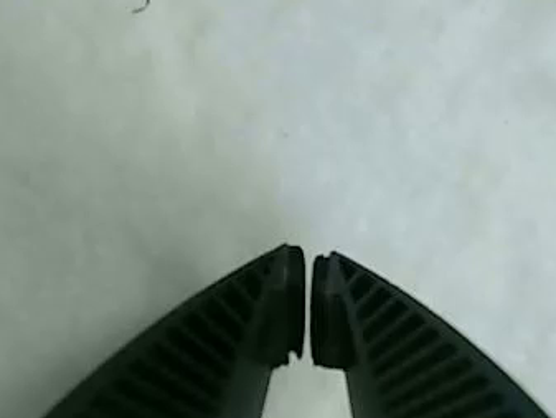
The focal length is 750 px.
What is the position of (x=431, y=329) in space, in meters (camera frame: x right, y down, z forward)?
(0.022, 0.017, 0.107)

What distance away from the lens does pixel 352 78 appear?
143 mm

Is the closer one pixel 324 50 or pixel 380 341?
pixel 380 341

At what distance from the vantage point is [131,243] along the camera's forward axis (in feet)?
0.459

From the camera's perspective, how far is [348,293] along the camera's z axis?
0.385ft

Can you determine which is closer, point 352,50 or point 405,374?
point 405,374

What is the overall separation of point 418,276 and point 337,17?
5.2 cm

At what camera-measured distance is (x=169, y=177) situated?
0.140 m

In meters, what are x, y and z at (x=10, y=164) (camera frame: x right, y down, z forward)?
(-0.049, -0.008, 0.140)

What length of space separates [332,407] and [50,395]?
0.051 meters

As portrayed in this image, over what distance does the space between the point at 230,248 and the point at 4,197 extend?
42 millimetres

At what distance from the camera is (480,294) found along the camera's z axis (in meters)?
0.142

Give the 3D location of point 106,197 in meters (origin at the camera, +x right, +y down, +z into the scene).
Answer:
(-0.031, -0.002, 0.140)

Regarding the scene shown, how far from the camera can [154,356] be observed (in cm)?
10.4

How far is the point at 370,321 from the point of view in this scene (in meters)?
0.109

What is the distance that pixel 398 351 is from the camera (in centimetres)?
10.3

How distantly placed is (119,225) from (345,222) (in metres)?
0.042

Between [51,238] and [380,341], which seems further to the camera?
[51,238]

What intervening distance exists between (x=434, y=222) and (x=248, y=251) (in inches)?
1.42

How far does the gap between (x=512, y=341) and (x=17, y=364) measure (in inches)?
3.59

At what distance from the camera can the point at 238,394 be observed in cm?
10.0
